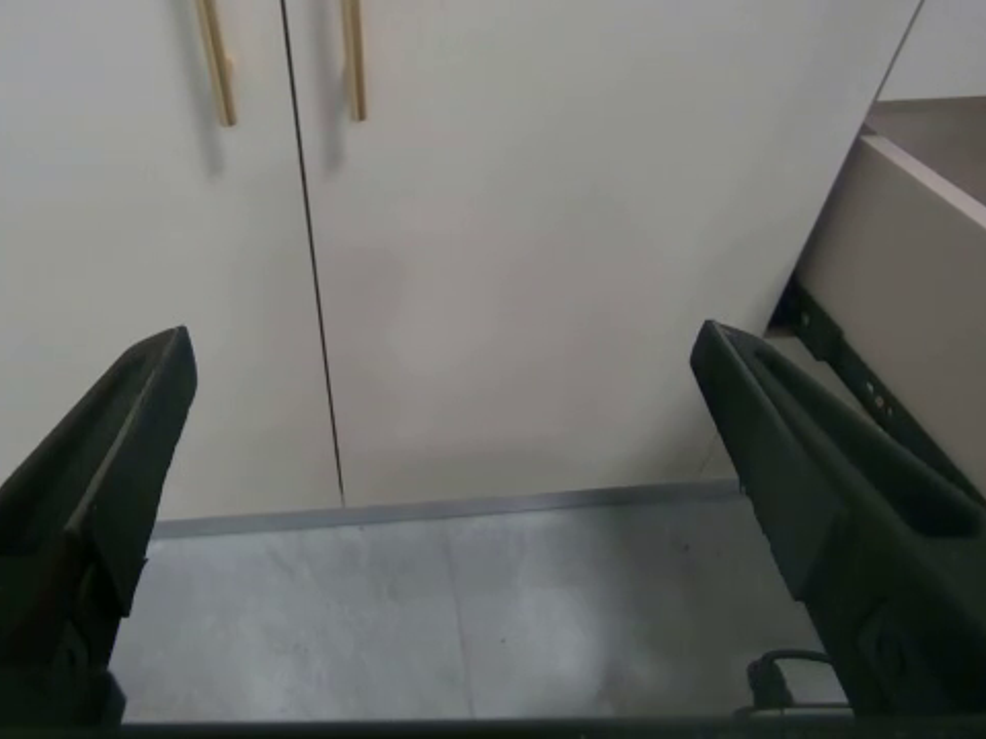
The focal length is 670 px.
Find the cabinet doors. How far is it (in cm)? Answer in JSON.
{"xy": [567, 226], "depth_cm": 51.8}
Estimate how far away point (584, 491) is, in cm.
83.7
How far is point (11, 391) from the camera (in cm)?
57.4
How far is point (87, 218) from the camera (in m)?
0.47
